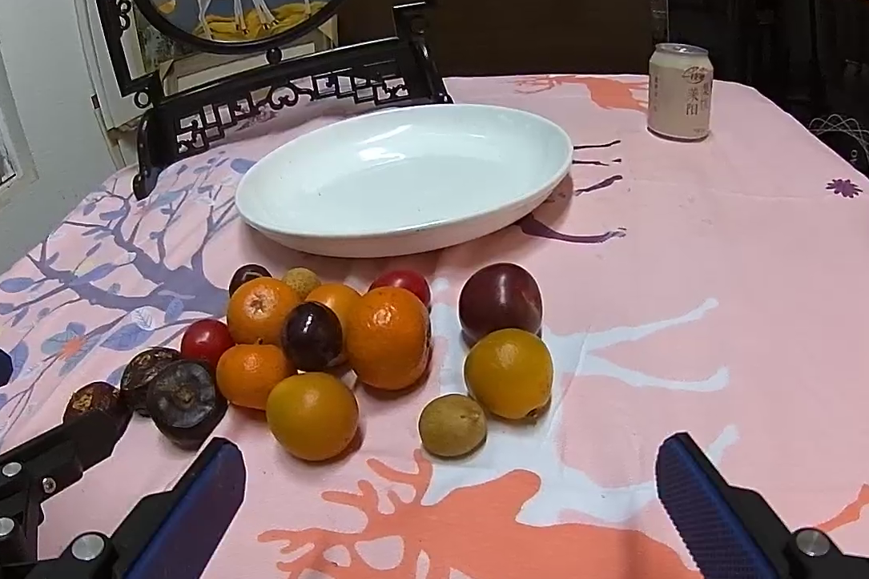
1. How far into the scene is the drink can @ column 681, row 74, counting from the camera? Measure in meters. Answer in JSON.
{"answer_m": 0.389}
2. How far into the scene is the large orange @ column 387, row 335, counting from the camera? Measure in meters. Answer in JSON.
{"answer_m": 0.203}
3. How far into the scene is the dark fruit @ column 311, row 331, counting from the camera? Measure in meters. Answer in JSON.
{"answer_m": 0.196}
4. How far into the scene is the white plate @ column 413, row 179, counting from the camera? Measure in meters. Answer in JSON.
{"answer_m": 0.389}
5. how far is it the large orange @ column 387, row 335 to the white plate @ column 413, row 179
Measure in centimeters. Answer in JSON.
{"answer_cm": 21.7}
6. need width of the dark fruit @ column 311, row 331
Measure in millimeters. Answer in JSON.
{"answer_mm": 26}
